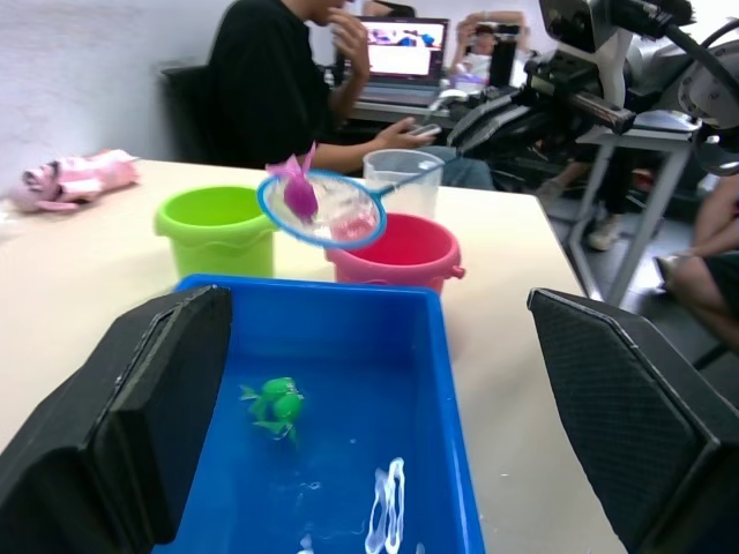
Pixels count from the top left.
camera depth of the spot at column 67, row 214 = 63.0cm
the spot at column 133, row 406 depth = 5.7cm
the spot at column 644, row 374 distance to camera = 6.4cm
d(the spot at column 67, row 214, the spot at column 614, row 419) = 72.7cm
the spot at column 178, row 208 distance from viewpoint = 44.5cm
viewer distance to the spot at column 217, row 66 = 95.5cm
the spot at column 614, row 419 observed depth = 7.0cm
